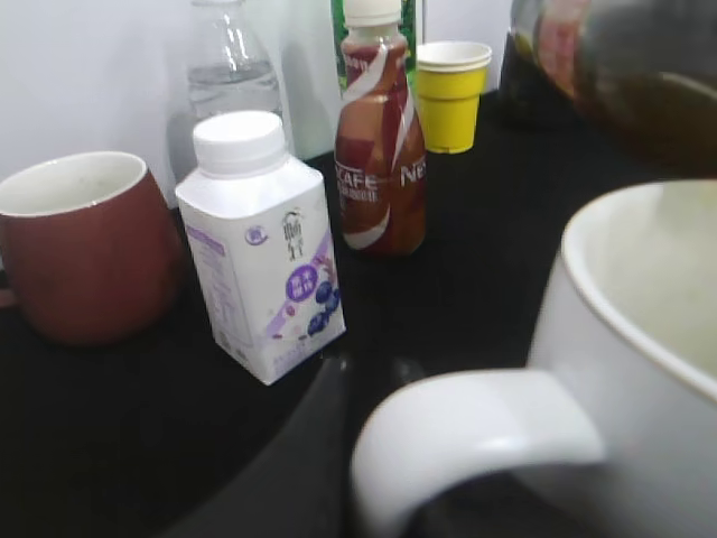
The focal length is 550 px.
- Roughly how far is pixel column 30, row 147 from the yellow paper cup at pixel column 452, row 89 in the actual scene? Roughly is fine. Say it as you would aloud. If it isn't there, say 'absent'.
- thirty-two centimetres
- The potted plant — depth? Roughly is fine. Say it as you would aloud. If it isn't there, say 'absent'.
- absent
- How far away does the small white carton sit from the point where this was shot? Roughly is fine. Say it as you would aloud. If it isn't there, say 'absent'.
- twenty-four centimetres
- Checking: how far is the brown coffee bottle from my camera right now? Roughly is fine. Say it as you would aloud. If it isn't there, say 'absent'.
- thirty-two centimetres
